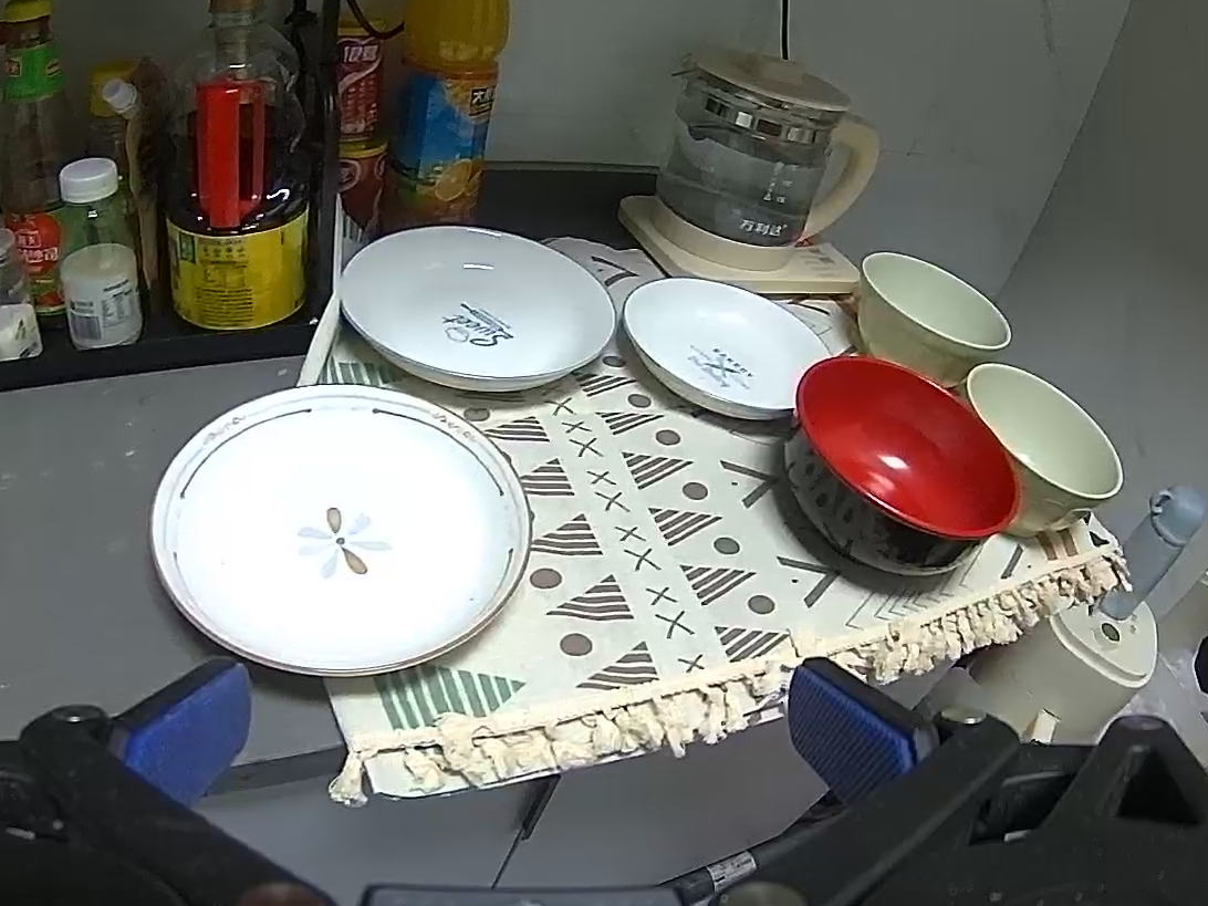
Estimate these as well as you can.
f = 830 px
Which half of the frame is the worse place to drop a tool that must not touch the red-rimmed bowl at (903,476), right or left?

right

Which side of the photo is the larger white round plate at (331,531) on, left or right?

left

